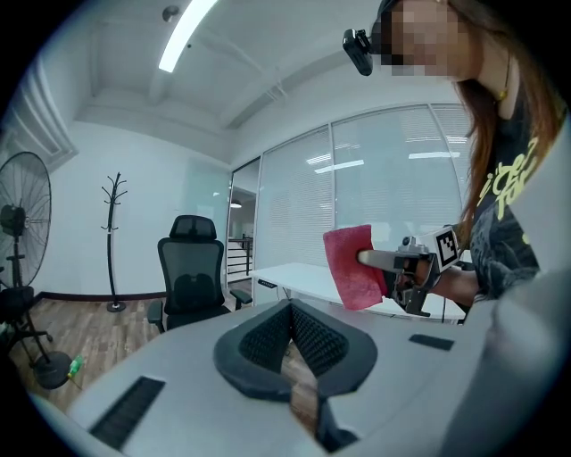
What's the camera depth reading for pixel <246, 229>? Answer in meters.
3.04
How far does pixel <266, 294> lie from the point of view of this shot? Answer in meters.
1.70
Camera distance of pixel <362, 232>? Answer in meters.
0.20
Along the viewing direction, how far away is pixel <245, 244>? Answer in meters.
3.20
